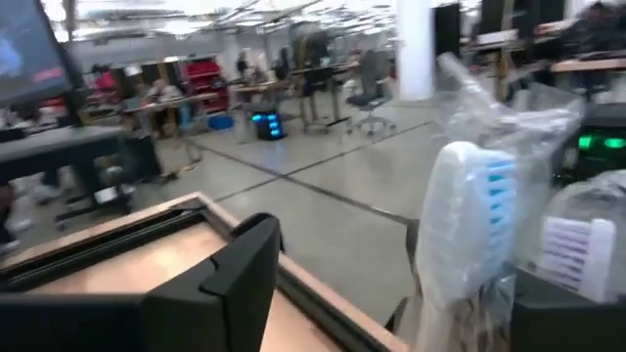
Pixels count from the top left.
What's the straight-line gap from fingertip to the wrapped brush at (x=469, y=209)? Measure in cm. No need to be exact. Spell it out. -> five centimetres
